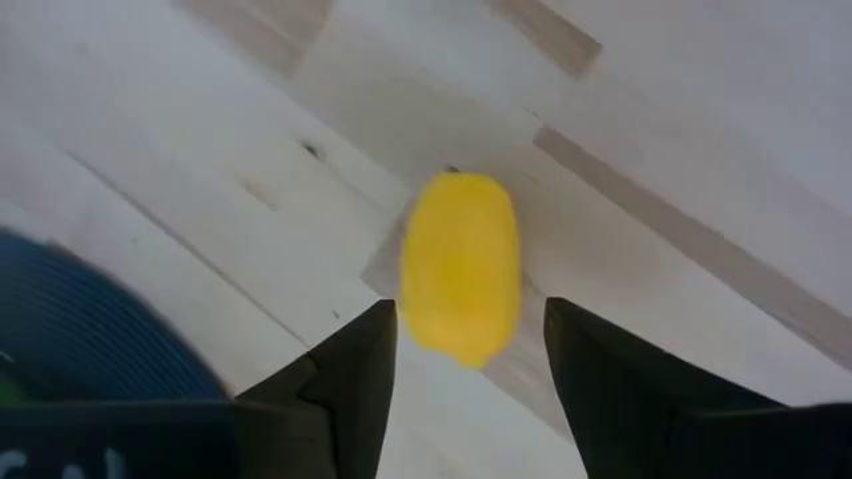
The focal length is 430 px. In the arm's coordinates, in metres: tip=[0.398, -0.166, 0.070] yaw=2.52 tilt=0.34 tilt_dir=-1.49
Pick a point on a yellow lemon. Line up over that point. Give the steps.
Yellow lemon: at (459, 288)
Where the gripper would land: (486, 288)
Gap right in the image ≈ -0.009 m
Gap up in the image ≈ 0.001 m
Image right, in the arm's axes = (cos(yaw), sin(yaw)) = (cos(2.52), sin(2.52)) = (-0.813, 0.582)
Image up, in the arm's axes = (-sin(yaw), cos(yaw)) = (-0.582, -0.813)
Move = gap right × image right + gap up × image up = -0.009 × (-0.813, 0.582) + 0.001 × (-0.582, -0.813) = (0.007, -0.006) m
Goal = tip + move = (0.398, -0.166) + (0.007, -0.006) = (0.405, -0.172) m
Length of the move = √(0.007² + (-0.006)²) = 0.009 m
Already lined up (within 0.02 m)? 0.009 < 0.02, so yes
